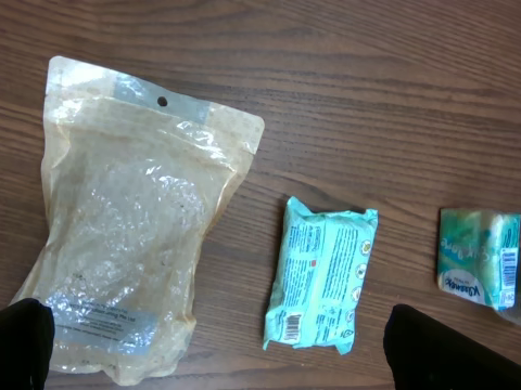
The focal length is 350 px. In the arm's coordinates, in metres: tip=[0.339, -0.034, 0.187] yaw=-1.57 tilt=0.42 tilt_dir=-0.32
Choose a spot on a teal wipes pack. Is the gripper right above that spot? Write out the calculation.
Teal wipes pack: pixel (328, 237)
Going straight down, the gripper lands at: (181, 230)
Offset right in the picture ~ 0.114 m
Offset up in the picture ~ -0.008 m
Picture right, in the arm's axes = (cos(yaw), sin(yaw)) = (cos(-1.57), sin(-1.57)) = (0.001, -1.000)
Picture up, in the arm's axes = (-sin(yaw), cos(yaw)) = (1.000, 0.001)
Move = offset right * picture right + offset up * picture up = 0.114 * (0.001, -1.000) + (-0.008) * (1.000, 0.001) = (-0.008, -0.114) m
Target = tip + move = (0.339, -0.034) + (-0.008, -0.114) = (0.331, -0.148) m
Length of the move = sqrt((-0.008)**2 + (-0.114)**2) = 0.114 m
Lined up (within 0.02 m)? 0.114 >= 0.02, so no
